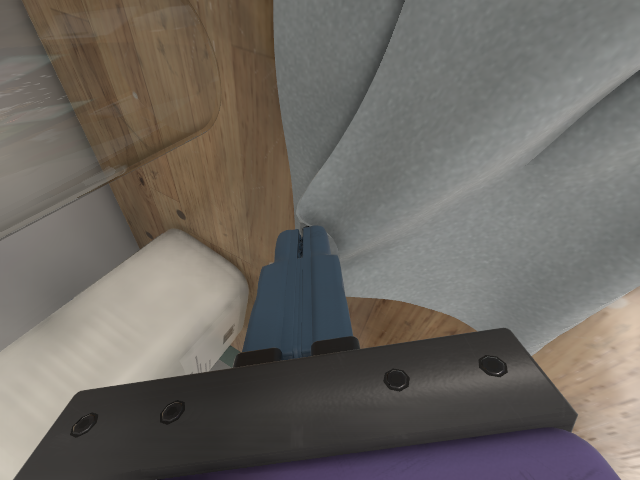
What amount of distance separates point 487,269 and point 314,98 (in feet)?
0.428

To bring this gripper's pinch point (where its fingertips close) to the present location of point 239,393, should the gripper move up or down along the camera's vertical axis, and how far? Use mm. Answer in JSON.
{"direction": "down", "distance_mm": 24}

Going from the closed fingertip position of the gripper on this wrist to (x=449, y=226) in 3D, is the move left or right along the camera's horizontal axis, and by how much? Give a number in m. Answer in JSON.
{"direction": "right", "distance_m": 0.072}

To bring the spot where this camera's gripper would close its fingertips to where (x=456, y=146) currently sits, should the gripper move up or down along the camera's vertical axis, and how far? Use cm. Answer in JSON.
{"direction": "up", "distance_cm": 4.1}

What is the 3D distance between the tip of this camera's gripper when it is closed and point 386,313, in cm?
12.6

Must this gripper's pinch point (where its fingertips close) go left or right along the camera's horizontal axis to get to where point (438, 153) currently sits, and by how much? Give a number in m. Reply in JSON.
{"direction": "right", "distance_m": 0.053}

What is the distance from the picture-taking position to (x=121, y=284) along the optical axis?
0.913 feet

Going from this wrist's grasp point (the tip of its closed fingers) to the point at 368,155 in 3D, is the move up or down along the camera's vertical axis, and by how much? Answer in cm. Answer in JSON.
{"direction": "up", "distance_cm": 4.6}

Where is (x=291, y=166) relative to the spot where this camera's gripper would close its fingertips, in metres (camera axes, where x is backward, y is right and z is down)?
(-0.049, -0.012, -0.054)

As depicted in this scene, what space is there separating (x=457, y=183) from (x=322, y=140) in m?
0.084

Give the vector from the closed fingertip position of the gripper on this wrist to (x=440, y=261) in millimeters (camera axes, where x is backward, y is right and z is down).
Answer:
(-16, 73, 6)

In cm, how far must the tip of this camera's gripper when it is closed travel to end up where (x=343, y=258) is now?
2.3

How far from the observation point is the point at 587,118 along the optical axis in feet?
0.357

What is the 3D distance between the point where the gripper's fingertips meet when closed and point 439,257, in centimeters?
7.3

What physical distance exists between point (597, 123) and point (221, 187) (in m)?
0.232

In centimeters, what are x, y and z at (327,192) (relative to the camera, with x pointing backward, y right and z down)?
(-15.7, 0.4, -2.4)

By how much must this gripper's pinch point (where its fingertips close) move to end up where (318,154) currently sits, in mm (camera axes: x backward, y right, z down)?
(-33, 6, -58)

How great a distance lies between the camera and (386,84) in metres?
0.132

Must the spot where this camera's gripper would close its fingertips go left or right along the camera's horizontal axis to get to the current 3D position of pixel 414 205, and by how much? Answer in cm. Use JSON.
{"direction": "right", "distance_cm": 4.7}

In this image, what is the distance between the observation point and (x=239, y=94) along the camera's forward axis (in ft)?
0.620
